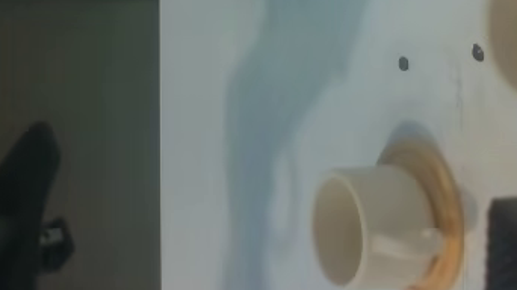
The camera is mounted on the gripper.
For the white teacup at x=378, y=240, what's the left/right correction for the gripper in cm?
right: 7 cm
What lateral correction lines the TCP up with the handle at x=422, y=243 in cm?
right: 9 cm
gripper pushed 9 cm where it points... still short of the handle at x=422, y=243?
yes
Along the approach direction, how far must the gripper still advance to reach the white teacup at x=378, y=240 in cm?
21 cm
